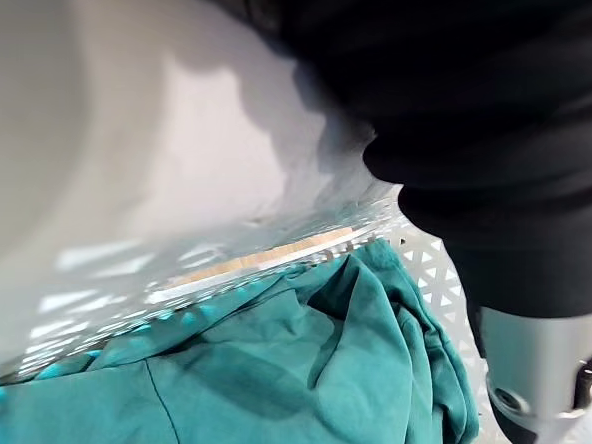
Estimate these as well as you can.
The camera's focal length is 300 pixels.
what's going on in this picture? a close-up view of crumpled teal fabric against a white surface with small cutouts, with a ribbed black and silver gripper part on the right.
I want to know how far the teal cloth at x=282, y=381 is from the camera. 0.148 metres.
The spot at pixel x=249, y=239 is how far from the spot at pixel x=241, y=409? 0.098 metres.
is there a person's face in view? no, there isn't one
